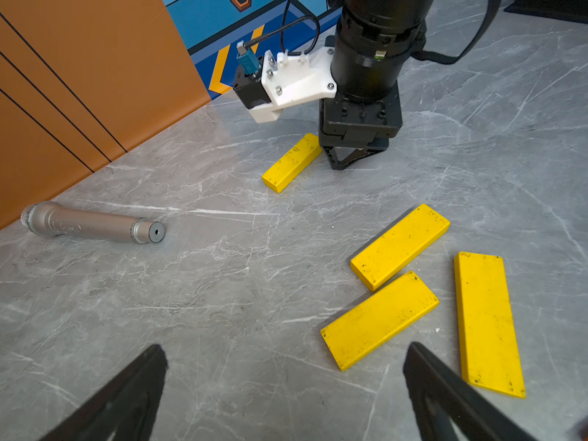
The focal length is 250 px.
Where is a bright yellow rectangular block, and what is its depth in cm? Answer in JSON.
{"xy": [390, 253], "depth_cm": 22.0}
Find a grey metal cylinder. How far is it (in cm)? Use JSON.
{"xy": [47, 218], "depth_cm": 34.6}
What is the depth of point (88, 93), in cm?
42.2
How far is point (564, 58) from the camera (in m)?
0.314
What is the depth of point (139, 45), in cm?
42.3
